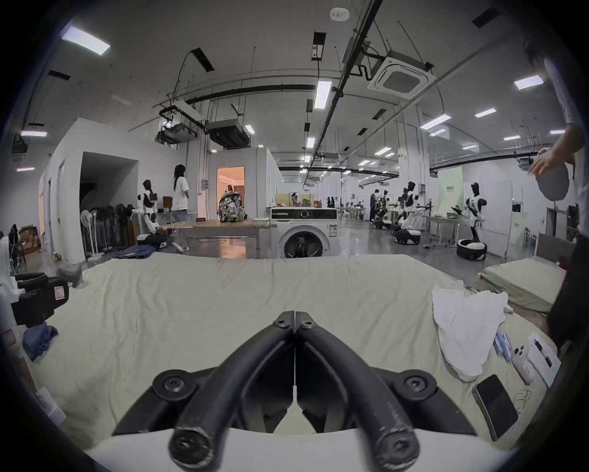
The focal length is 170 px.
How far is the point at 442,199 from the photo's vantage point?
12.435ft

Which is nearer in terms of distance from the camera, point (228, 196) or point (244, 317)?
point (244, 317)

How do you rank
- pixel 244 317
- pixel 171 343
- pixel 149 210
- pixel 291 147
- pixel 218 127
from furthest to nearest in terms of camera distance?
pixel 291 147
pixel 218 127
pixel 149 210
pixel 244 317
pixel 171 343

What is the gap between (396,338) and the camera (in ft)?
1.02

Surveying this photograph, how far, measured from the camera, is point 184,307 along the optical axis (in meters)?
0.43

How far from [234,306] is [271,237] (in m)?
1.06

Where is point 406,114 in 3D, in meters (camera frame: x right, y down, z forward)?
(4.476, -4.825, 4.881)

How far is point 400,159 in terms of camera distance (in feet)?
18.68

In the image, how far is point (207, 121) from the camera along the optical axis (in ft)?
15.50

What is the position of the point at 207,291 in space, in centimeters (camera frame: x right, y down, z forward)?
(-30.2, 19.4, 54.2)

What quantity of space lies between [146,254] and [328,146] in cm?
862.7

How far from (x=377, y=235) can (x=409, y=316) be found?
5.19 metres

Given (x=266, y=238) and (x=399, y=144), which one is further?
(x=399, y=144)

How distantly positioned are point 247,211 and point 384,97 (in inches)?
275.69

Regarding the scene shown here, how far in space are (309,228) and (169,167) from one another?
5.97 meters

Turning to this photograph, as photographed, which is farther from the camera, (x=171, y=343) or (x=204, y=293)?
(x=204, y=293)

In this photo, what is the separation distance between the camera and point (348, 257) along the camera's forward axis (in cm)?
94.7

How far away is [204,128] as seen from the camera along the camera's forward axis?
476.7 cm

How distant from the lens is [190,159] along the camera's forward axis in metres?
5.27

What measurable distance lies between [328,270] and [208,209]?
665.7cm

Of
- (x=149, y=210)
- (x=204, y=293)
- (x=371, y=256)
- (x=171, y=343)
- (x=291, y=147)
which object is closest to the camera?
(x=171, y=343)

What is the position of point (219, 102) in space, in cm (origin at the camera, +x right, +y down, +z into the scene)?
(-294.3, -521.0, 511.3)

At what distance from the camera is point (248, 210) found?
637.0cm
